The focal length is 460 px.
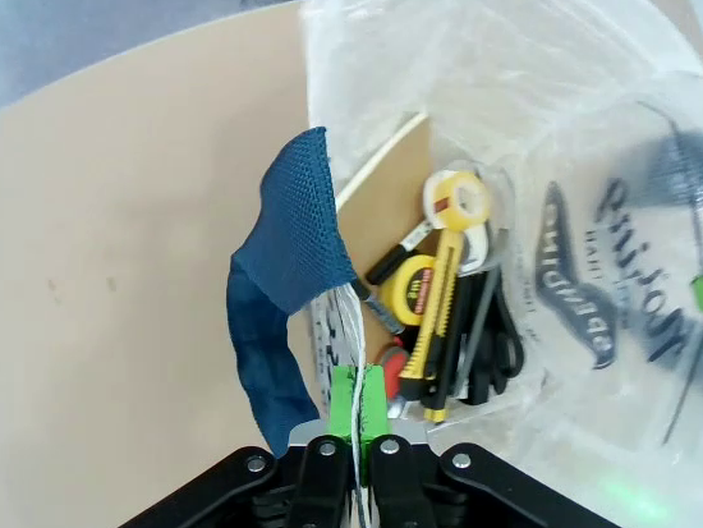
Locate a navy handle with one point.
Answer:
(289,247)

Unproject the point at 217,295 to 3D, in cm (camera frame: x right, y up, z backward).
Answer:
(-11.2, -2.6, -37.5)

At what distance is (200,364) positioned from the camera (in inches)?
14.72

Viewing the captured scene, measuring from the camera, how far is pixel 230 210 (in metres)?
0.375

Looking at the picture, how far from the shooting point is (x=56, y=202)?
0.343 metres

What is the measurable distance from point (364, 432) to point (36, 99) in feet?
1.344

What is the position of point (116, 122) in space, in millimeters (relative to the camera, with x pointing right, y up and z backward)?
(-202, 123, -351)

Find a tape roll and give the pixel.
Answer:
(458,197)

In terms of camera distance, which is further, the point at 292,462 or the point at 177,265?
the point at 177,265

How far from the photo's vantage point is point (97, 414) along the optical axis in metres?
0.356

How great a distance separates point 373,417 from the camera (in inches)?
4.88

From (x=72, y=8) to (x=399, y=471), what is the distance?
1518mm

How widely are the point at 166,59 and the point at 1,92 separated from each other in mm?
1156

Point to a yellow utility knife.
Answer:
(439,320)

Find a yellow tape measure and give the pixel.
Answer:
(410, 287)

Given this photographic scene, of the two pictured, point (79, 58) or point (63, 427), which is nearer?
point (63, 427)

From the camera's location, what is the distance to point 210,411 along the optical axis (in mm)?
377

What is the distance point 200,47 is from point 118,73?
0.076 m

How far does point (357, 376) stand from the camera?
0.449ft

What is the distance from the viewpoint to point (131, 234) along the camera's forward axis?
1.176 feet

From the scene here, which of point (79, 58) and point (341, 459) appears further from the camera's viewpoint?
point (79, 58)
